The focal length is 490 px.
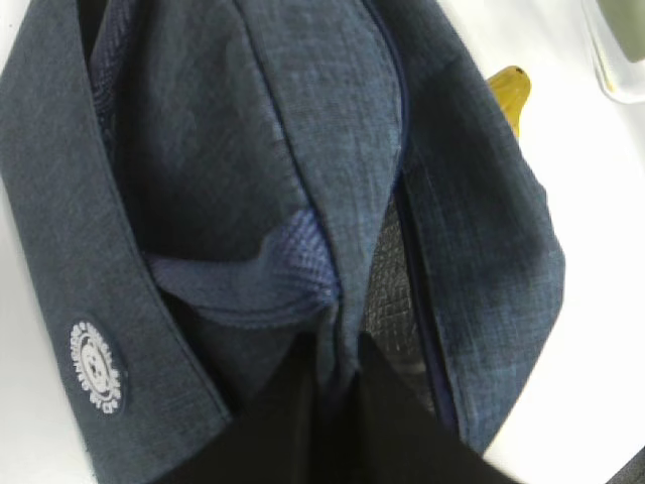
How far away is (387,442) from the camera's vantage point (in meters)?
0.072

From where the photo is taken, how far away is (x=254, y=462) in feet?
0.216

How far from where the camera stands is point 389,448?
71 mm

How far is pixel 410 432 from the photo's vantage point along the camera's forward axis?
0.249ft

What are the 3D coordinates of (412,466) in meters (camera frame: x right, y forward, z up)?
(0.012, 0.066, -0.032)

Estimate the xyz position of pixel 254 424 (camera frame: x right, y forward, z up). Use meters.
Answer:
(-0.010, 0.077, -0.031)

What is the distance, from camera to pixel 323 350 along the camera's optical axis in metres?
0.095

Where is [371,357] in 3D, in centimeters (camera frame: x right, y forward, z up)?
(1.0, 10.2, -2.7)

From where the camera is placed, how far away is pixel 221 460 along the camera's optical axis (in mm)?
66

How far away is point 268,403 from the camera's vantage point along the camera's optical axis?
0.274ft

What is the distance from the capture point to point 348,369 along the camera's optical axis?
9.4 centimetres

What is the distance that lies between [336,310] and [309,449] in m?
0.029

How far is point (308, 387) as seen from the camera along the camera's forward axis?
0.089 metres
